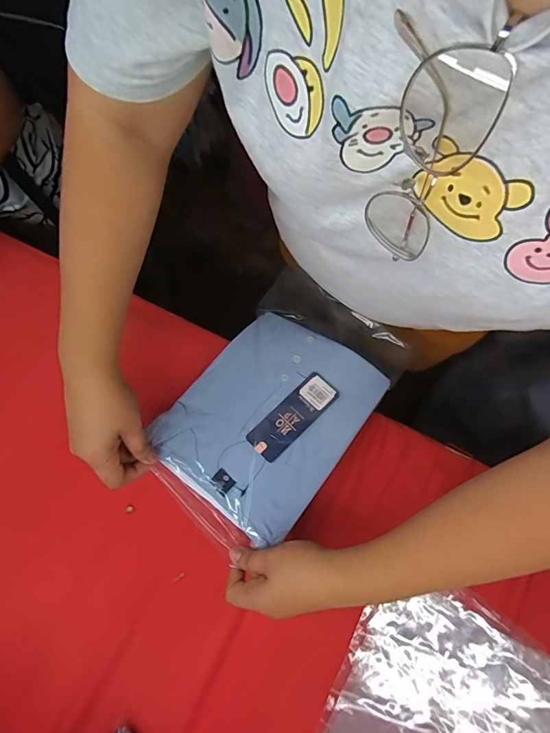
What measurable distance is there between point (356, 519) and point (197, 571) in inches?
8.20

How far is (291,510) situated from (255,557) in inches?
2.58

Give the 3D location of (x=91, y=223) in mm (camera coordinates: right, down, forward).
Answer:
(-157, -123, 343)

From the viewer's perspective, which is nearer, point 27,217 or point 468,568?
point 468,568

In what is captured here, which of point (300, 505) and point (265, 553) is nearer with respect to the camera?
point (265, 553)

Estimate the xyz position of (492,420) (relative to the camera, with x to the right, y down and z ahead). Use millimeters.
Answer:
(507, 125, 932)

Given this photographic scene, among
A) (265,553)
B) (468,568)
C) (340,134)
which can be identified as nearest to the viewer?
(340,134)

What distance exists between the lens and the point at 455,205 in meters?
0.229

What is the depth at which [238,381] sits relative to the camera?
1.687 feet

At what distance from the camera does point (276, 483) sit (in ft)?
1.501

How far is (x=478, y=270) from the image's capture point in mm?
243

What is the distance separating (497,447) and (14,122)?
1075 mm

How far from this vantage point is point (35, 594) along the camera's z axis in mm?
505

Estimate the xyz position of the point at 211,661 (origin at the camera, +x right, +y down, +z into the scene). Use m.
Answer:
(-0.075, 0.350, 0.474)

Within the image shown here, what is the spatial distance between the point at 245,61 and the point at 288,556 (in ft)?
1.302

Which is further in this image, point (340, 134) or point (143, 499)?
point (143, 499)

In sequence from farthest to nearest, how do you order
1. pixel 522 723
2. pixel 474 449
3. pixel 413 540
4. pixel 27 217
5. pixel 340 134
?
pixel 474 449 → pixel 27 217 → pixel 522 723 → pixel 413 540 → pixel 340 134

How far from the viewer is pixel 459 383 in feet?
3.774

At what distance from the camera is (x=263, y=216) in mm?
1381

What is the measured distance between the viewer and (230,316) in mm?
1387

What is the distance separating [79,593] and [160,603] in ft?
0.344

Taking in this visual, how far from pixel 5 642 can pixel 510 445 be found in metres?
0.970

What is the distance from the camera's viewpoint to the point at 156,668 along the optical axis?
0.472 meters
